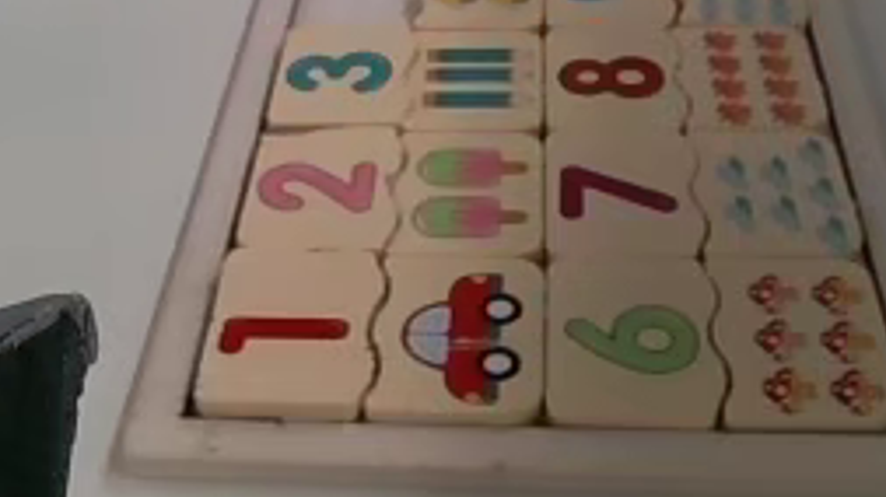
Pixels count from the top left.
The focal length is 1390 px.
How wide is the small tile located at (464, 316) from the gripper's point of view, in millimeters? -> about 27 millimeters
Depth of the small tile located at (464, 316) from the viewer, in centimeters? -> about 23.5 centimeters
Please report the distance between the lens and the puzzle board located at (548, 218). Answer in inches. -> about 9.9 inches
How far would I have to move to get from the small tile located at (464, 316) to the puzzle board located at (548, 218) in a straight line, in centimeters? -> about 2.9 centimeters
